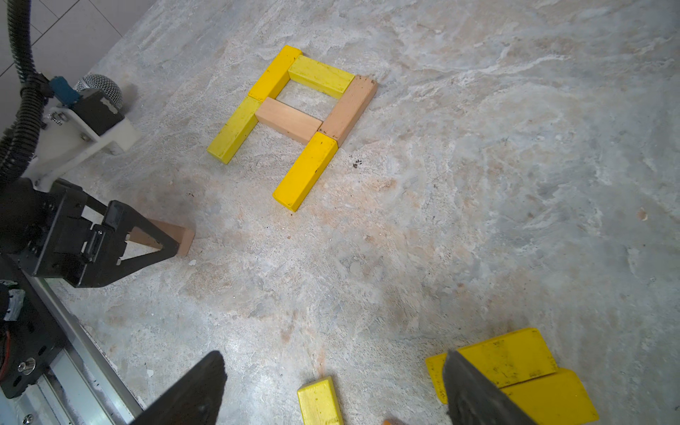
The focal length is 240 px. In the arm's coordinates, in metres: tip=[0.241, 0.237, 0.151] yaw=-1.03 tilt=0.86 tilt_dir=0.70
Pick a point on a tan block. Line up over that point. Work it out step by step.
Tan block: pixel (183, 237)
Where the gripper would land: (356, 341)
Offset right in the picture ≈ -0.205 m
Offset up in the picture ≈ 0.102 m
Picture right, in the arm's axes = (cos(yaw), sin(yaw)) = (cos(-1.03), sin(-1.03)) = (0.515, -0.857)
Picture up, in the arm's axes = (-sin(yaw), cos(yaw)) = (0.857, 0.515)
Move = offset right × picture right + offset up × picture up = -0.205 × (0.515, -0.857) + 0.102 × (0.857, 0.515) = (-0.018, 0.228) m
Goal = tip + move = (0.241, 0.237) + (-0.018, 0.228) = (0.223, 0.465) m
Length of the move = √((-0.018)² + 0.228²) = 0.229 m
Lined up to begin with (within 0.02 m)? 0.229 ≥ 0.02, so no
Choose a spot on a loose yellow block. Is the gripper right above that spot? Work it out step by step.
Loose yellow block: pixel (319, 401)
Where the gripper would land: (356, 341)
Offset right in the picture ≈ -0.032 m
Offset up in the picture ≈ -0.044 m
Picture right, in the arm's axes = (cos(yaw), sin(yaw)) = (cos(-1.03), sin(-1.03)) = (0.515, -0.857)
Picture up, in the arm's axes = (-sin(yaw), cos(yaw)) = (0.857, 0.515)
Move = offset right × picture right + offset up × picture up = -0.032 × (0.515, -0.857) + (-0.044) × (0.857, 0.515) = (-0.054, 0.005) m
Goal = tip + move = (0.241, 0.237) + (-0.054, 0.005) = (0.187, 0.242) m
Length of the move = √((-0.054)² + 0.005²) = 0.054 m
Lined up (within 0.02 m)? 0.054 ≥ 0.02, so no
